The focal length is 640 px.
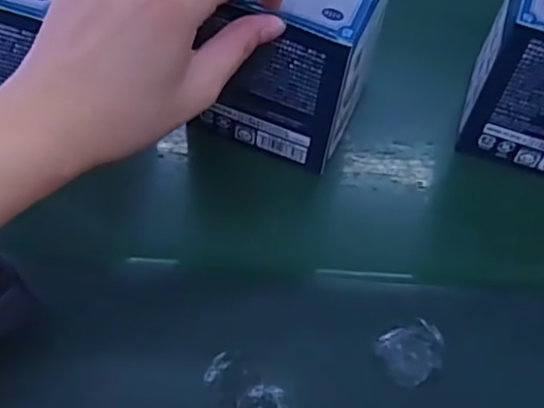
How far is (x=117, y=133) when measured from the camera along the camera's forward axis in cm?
22.8

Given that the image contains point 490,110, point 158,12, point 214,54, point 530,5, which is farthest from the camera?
point 490,110

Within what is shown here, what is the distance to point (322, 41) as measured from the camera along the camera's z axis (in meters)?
0.27

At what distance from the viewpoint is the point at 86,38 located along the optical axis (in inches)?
8.54

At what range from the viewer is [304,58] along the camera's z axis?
0.925ft

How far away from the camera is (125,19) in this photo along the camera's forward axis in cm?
21.2

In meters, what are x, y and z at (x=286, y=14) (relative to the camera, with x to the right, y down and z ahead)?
(0.006, -0.082, 0.271)

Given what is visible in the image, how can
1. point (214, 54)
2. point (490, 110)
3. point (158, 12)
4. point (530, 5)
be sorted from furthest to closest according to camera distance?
point (490, 110) > point (530, 5) > point (214, 54) > point (158, 12)

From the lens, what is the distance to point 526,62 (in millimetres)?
299

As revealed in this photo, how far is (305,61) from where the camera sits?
0.928 feet

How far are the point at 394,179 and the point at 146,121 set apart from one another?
0.518 ft

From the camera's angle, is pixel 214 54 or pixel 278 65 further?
pixel 278 65

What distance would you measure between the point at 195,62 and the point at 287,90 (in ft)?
0.23

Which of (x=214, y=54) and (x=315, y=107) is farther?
(x=315, y=107)

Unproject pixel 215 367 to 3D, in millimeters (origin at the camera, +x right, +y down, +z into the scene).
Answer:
(-24, 70, 272)

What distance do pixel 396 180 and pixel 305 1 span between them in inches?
4.47

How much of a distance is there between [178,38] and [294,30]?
7.2 centimetres

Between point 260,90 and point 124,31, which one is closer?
point 124,31

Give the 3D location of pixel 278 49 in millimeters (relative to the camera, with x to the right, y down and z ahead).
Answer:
(3, -69, 284)

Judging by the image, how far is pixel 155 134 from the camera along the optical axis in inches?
9.39

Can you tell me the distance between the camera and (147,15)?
0.691 ft

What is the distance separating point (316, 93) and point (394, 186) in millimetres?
75

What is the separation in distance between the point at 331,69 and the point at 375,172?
8.4cm
